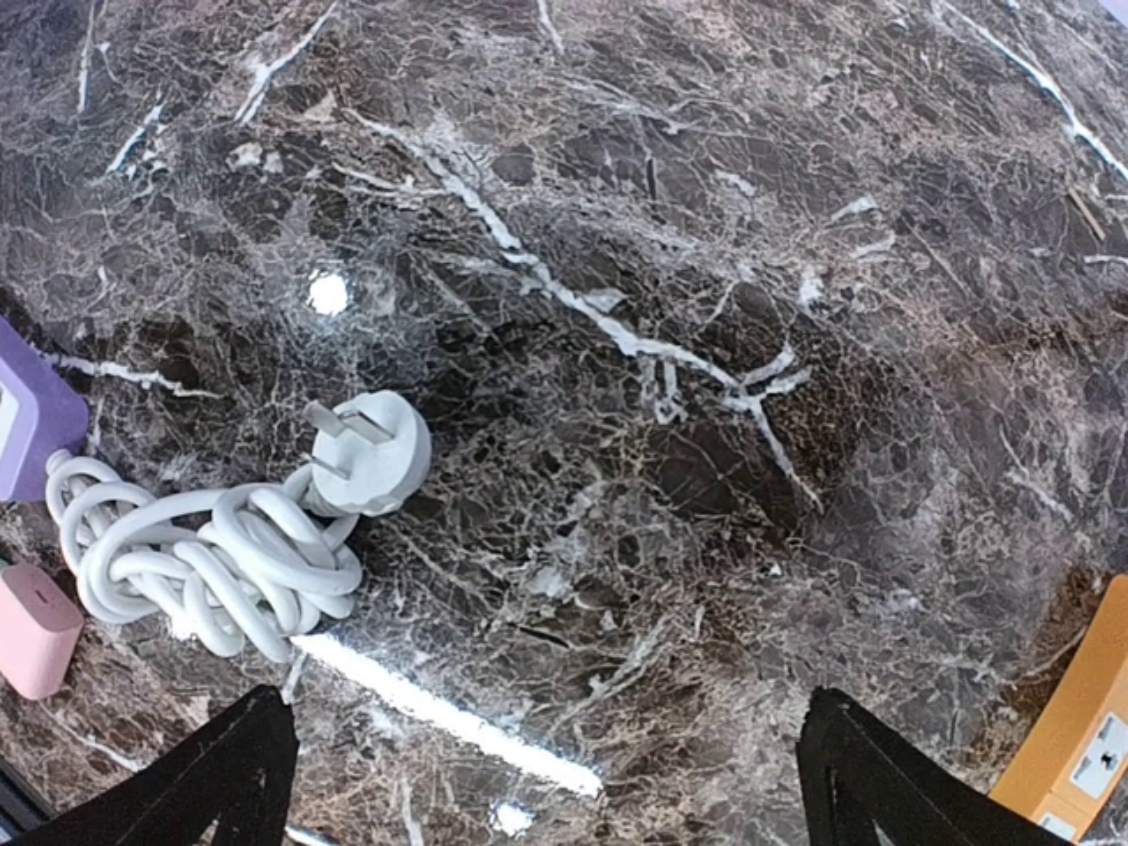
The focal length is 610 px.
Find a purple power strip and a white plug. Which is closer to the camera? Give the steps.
Purple power strip: pixel (44, 418), depth ≈ 17.7 cm
White plug: pixel (371, 457), depth ≈ 15.6 cm
Depths: 15.6 < 17.7
Closer to the camera: white plug
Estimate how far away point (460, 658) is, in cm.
19.4
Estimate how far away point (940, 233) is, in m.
0.200
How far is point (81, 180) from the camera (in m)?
0.210
